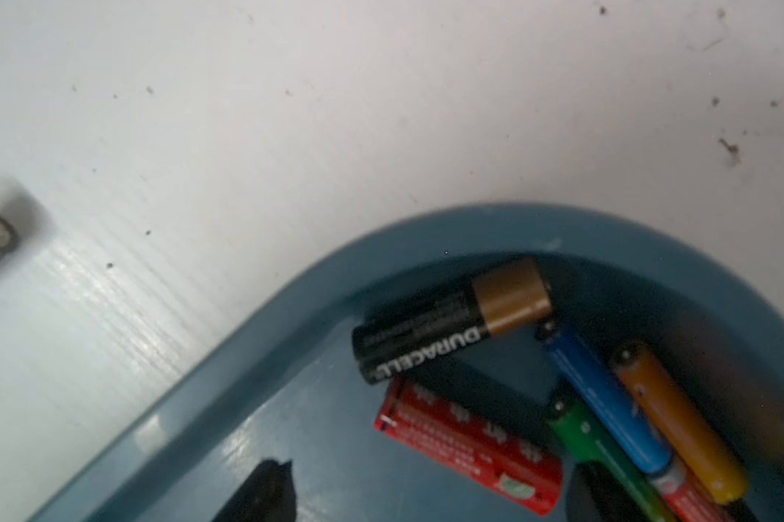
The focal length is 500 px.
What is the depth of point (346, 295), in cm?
6.5
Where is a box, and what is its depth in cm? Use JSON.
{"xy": [200, 380], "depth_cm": 6.5}
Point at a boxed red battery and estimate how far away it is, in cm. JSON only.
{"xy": [467, 449], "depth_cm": 12.1}
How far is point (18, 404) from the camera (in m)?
0.131
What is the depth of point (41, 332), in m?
0.129
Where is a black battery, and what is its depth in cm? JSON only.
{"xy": [450, 322], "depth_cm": 11.8}
